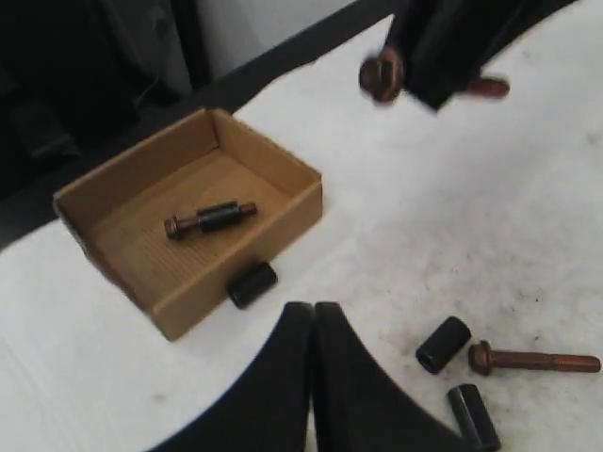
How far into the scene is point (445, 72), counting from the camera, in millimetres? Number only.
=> 173
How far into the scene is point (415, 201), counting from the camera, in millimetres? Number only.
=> 389
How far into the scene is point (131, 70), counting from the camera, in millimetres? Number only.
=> 1910
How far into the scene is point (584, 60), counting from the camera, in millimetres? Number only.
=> 503
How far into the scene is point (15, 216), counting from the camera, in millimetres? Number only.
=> 426
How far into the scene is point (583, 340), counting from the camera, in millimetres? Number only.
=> 295
